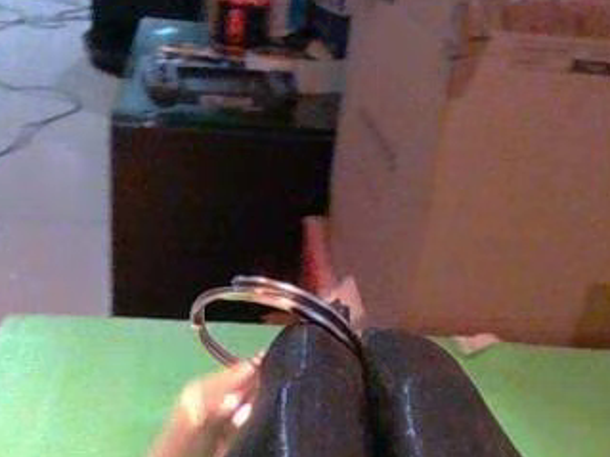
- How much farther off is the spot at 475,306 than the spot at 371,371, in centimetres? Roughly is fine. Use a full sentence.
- The distance from the camera to the spot at 475,306 exceeds that to the spot at 371,371 by 50 cm.
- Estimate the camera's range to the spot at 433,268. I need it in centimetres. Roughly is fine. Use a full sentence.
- The estimated depth of the spot at 433,268 from the camera is 56 cm.
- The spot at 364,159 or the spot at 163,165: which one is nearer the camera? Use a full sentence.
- Of the spot at 364,159 and the spot at 163,165, the lower depth value goes to the spot at 364,159.
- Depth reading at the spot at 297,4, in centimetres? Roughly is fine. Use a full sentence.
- Looking through the camera, the spot at 297,4 is about 111 cm away.
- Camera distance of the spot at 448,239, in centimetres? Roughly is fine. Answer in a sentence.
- The camera's distance to the spot at 448,239 comes out to 55 cm.
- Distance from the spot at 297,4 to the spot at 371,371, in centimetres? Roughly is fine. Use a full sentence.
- In the real scene, the spot at 371,371 and the spot at 297,4 are separated by 108 cm, point to point.
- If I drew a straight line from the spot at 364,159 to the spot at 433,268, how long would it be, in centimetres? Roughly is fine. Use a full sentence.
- The direct distance between the spot at 364,159 and the spot at 433,268 works out to 18 cm.
